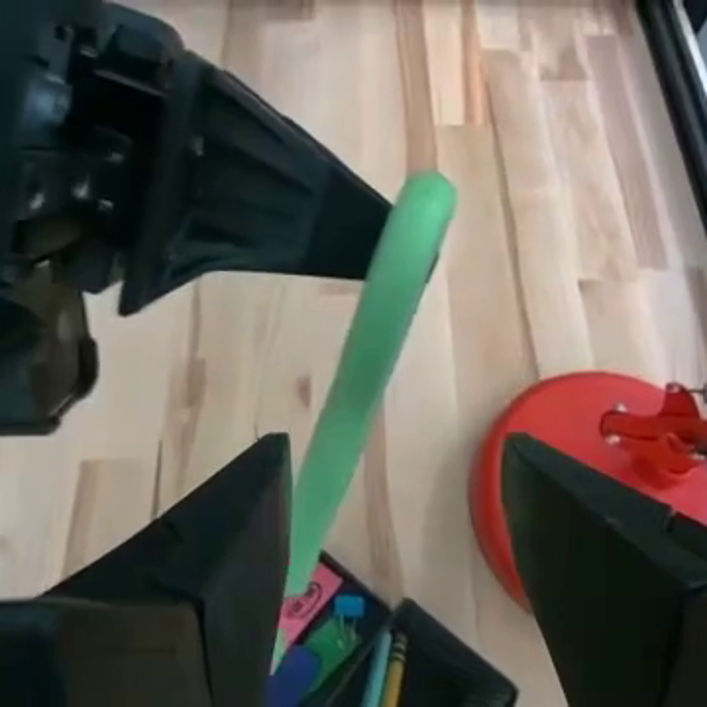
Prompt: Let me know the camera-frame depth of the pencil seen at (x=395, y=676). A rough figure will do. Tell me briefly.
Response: The pencil seen at (x=395, y=676) sits about 31 cm away.

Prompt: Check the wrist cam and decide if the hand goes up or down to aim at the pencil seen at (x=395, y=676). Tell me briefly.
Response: It's down.

